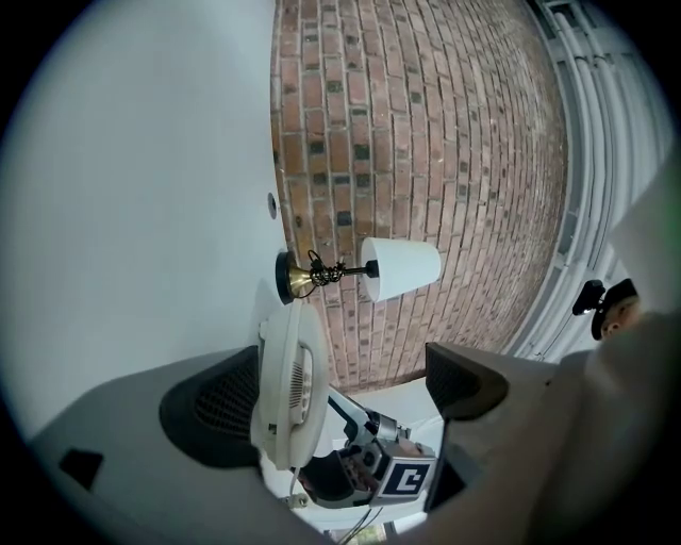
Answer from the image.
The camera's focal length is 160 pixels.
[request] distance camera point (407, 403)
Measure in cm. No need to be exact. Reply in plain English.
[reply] Looks like 73 cm.
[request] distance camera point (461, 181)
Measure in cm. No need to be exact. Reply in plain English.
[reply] Looks like 41 cm.
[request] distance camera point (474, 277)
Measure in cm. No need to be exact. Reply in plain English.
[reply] Looks like 59 cm.
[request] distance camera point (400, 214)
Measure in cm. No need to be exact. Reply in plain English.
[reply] Looks like 44 cm.
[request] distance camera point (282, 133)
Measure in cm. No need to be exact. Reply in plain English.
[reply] Looks like 31 cm.
